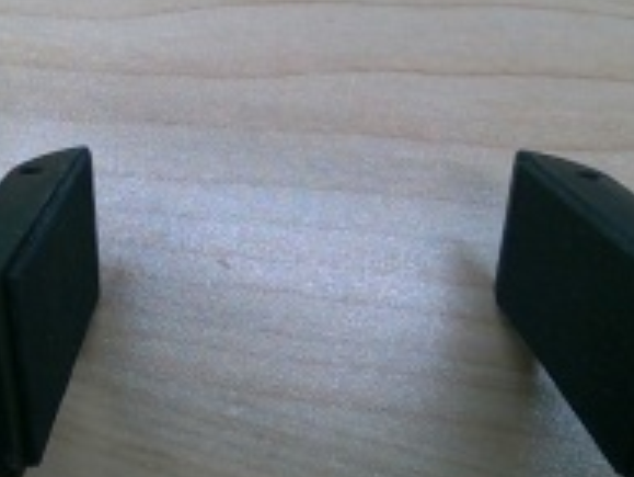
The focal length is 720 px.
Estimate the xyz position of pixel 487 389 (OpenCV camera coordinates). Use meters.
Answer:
(0.024, 0.021, 0.108)

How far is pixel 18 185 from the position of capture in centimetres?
7.9

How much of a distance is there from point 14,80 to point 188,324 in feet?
0.179

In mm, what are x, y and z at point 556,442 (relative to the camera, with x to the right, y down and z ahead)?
(33, 28, 106)

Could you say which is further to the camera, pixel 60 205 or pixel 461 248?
pixel 461 248

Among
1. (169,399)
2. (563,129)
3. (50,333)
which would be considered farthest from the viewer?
(563,129)

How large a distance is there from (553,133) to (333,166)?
0.039 metres

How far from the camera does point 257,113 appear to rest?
0.401 feet

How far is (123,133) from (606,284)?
78mm

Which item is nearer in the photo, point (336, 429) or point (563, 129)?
point (336, 429)

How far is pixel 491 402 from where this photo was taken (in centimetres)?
10.7

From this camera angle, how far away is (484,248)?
11.7 cm

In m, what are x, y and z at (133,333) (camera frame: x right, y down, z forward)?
(-0.027, 0.014, 0.105)

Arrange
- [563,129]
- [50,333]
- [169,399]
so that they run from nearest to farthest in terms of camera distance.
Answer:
[50,333], [169,399], [563,129]

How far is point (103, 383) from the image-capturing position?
102mm

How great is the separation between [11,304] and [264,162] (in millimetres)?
61

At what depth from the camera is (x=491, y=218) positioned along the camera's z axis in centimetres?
11.9

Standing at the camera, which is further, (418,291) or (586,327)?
(418,291)

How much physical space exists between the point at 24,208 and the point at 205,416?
43mm

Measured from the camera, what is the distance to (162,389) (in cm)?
10.3

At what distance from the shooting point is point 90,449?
9.8 centimetres

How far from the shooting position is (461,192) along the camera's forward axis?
120 millimetres

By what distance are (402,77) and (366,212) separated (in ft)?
0.092
